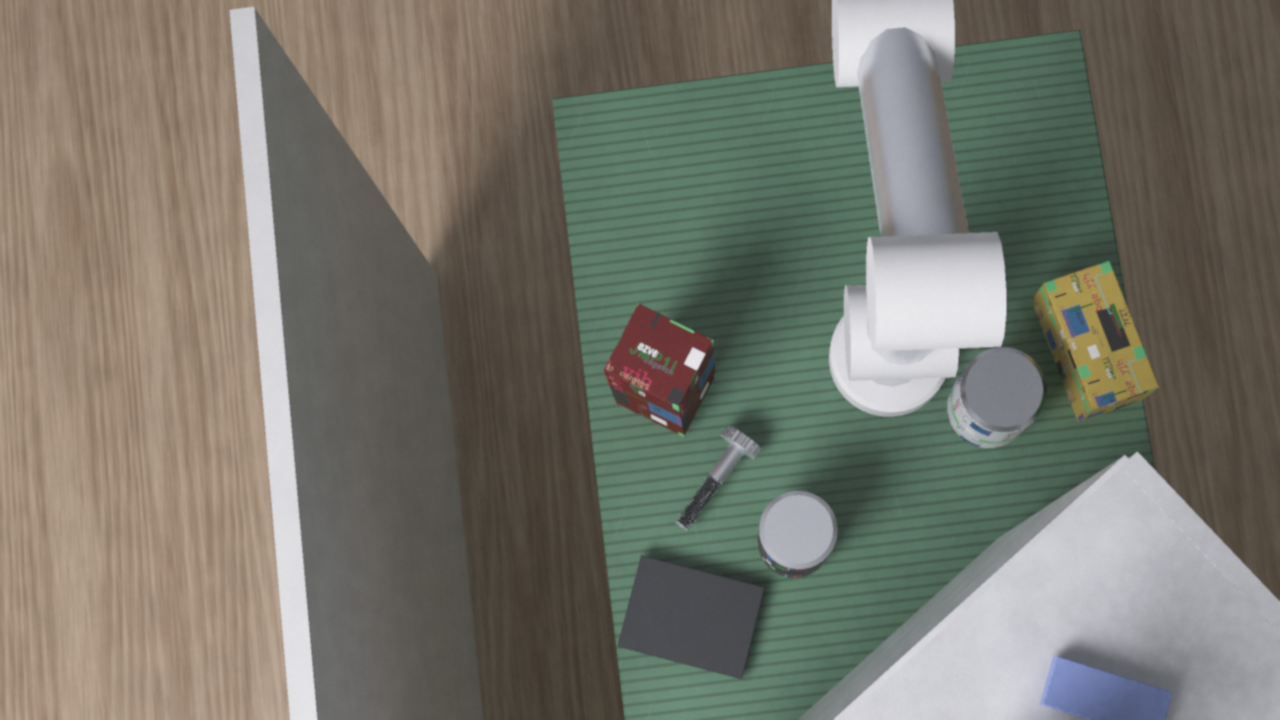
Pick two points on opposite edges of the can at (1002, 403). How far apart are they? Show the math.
Physical size ≈ 7.1 cm
Endpoints: (966, 368), (1026, 427)
Size in the image = √((1026 - 966)² + (427 - 368)²) = 84 px
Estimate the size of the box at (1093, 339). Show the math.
Physical size ≈ 12.4 cm
Endpoints: (1069, 275), (1119, 407)
Size in the image = √((1119 - 1069)² + (407 - 275)²) = 141 px
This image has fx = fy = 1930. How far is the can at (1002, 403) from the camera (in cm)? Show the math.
Distance from the camera = focal length × physical size / size in the image = 1930 × 7.1 / 84 = 163.1 cm
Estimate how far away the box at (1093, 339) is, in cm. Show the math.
Distance from the camera = focal length × physical size / size in the image = 1930 × 12.4 / 141 = 169.7 cm
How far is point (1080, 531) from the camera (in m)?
1.17
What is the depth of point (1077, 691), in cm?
113.6
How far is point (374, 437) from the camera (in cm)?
186.8
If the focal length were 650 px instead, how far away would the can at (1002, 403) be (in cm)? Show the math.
Distance from the camera = focal length × physical size / size in the image = 650 × 7.1 / 84 = 54.9 cm
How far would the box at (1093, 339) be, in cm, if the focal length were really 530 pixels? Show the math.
Distance from the camera = focal length × physical size / size in the image = 530 × 12.4 / 141 = 46.6 cm
